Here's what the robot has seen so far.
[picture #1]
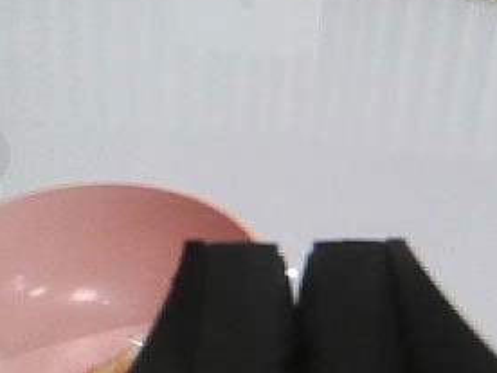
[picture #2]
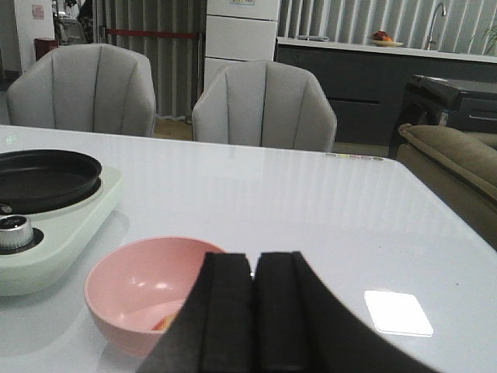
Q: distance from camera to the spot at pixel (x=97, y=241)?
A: Approximately 48.9 cm
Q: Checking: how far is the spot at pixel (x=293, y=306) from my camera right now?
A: Approximately 8.8 cm
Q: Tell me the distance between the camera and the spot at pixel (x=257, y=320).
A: Approximately 8.5 cm
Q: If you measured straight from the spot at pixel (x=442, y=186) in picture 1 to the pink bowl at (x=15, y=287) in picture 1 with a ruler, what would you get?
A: Approximately 27.1 cm
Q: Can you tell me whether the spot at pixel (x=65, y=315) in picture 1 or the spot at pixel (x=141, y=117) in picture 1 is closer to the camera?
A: The spot at pixel (x=65, y=315) in picture 1
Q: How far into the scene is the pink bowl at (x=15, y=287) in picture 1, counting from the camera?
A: Approximately 39.1 cm
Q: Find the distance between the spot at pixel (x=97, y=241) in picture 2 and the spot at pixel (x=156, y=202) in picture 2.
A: Approximately 13.1 cm
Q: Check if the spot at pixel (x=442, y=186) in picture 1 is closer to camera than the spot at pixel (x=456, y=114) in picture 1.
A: Yes
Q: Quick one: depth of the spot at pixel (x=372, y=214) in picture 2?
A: Approximately 62.9 cm
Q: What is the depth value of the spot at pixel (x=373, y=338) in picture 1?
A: Approximately 9.5 cm
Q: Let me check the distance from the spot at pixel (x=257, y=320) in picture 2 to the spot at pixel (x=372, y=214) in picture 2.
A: Approximately 58.2 cm
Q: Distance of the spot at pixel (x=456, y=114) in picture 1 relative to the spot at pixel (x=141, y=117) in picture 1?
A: Approximately 22.7 cm
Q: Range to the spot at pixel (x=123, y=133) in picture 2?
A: Approximately 130.8 cm
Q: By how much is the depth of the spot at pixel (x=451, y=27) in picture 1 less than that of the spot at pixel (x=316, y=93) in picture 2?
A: 46.4 cm
